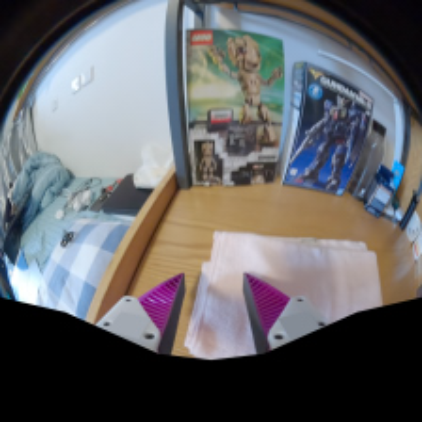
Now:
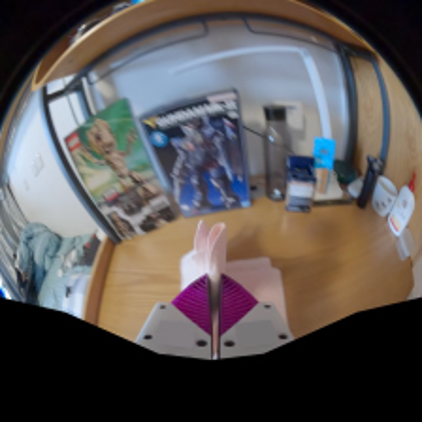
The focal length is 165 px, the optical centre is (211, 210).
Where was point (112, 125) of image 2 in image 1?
[262, 50]
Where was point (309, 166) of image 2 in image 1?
[389, 180]
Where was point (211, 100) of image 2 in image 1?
[361, 94]
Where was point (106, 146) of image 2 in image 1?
[248, 63]
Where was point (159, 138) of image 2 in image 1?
[316, 91]
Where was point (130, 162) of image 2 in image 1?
[265, 95]
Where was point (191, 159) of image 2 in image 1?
[330, 126]
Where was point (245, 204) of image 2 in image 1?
[339, 192]
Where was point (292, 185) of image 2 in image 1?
[380, 188]
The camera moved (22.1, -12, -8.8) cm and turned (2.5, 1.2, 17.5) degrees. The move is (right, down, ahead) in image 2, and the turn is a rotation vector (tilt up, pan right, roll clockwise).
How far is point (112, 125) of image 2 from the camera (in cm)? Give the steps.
Match in image 1: (262, 50)
Lens distortion: too large to triangulate
Estimated depth ≈ 28.1 cm
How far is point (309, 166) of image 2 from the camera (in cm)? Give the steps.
Match in image 1: (389, 180)
Lens distortion: too large to triangulate
Estimated depth ≈ 32.8 cm
